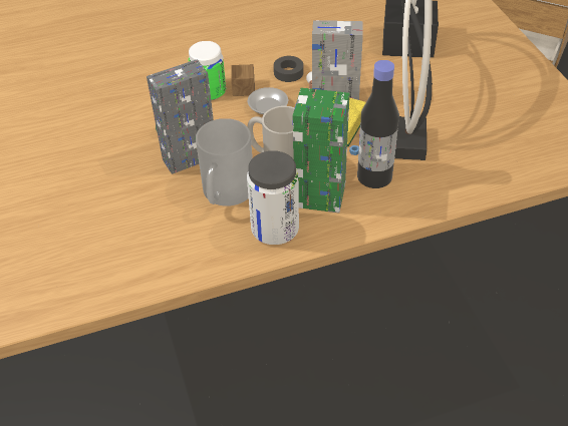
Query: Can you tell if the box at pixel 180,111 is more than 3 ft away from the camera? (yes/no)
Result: Yes
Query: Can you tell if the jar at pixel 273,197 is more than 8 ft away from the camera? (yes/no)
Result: No
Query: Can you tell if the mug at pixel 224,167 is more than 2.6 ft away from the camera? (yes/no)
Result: Yes
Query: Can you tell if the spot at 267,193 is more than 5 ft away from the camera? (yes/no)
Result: No
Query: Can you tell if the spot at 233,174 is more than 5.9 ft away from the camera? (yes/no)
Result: No
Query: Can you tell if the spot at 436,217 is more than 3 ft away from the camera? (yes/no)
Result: Yes
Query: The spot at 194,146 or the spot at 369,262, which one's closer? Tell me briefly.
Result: The spot at 194,146 is closer.
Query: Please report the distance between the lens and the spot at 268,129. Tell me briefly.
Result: Around 4.1 ft.
